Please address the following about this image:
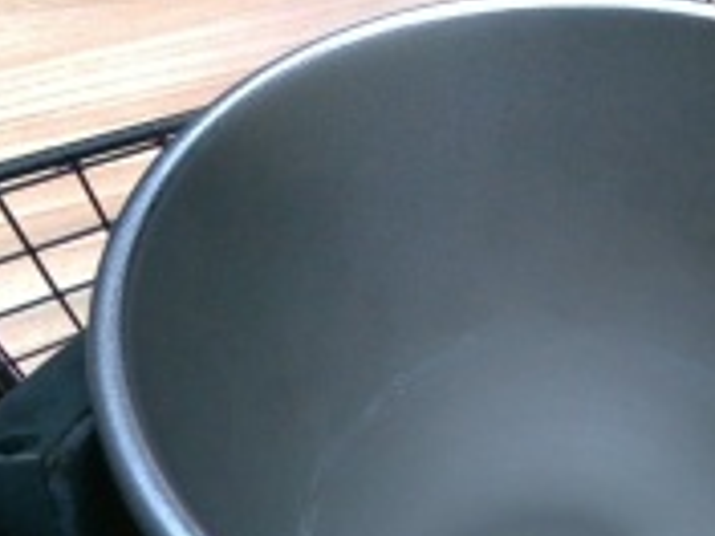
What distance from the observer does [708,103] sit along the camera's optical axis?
9.2 centimetres

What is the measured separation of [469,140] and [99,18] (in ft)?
0.708

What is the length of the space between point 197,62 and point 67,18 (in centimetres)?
4.8

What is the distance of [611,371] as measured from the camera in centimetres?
11.8

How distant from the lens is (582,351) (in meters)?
0.118

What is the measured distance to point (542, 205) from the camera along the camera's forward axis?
10.6 centimetres

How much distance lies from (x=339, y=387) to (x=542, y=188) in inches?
1.33

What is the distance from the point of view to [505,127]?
0.328 ft

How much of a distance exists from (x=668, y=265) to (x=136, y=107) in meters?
0.189

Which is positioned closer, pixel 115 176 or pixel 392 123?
pixel 392 123

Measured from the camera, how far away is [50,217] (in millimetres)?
240

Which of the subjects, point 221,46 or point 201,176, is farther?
point 221,46

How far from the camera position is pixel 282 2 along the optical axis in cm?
28.4

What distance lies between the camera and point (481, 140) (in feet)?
0.330

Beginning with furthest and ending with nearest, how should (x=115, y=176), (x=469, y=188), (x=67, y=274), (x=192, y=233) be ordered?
(x=115, y=176) > (x=67, y=274) > (x=469, y=188) > (x=192, y=233)

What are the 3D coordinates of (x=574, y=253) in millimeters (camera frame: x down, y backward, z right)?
(-2, -109, 28)

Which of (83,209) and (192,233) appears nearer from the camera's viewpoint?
(192,233)

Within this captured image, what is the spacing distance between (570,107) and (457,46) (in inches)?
0.60

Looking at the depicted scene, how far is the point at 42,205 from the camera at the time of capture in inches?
9.55

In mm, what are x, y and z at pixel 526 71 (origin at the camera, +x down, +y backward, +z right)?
(-22, -96, 19)

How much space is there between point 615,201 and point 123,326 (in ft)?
0.202

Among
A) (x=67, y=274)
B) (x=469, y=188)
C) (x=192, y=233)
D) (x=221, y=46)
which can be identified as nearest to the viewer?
(x=192, y=233)

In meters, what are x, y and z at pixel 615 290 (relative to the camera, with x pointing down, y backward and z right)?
(0.003, -0.111, 0.034)
